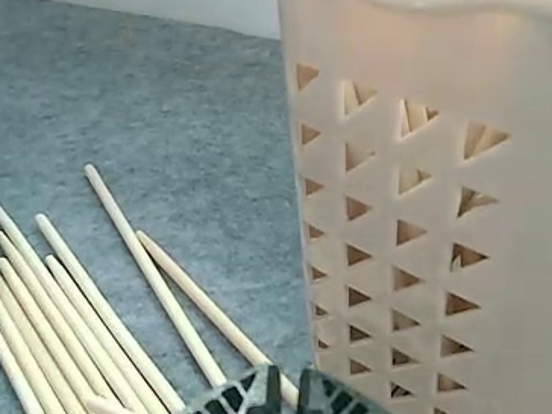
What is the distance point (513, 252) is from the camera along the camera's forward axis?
141mm

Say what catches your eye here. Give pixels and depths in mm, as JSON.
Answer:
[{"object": "basket wall", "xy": [472, 191], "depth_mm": 144}]

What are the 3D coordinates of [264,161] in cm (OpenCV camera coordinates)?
(-0.6, -2.5, 37.5)

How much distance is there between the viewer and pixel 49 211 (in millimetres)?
345

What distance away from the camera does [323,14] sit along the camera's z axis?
0.481 feet

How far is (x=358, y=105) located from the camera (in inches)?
6.15

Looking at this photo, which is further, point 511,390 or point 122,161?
point 122,161

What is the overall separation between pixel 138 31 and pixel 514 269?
443mm

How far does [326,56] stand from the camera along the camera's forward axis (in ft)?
0.50

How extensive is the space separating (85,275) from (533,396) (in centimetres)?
19.9

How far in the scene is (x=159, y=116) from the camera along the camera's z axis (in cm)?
42.3

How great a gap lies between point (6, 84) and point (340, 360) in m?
0.34

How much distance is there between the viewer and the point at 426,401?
0.19 meters

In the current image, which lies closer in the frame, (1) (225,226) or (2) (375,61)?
(2) (375,61)

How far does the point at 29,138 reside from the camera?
1.334ft

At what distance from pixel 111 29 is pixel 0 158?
0.18 m

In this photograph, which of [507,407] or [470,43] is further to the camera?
[507,407]

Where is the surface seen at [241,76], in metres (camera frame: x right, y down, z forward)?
(-0.022, -0.086, 0.463)
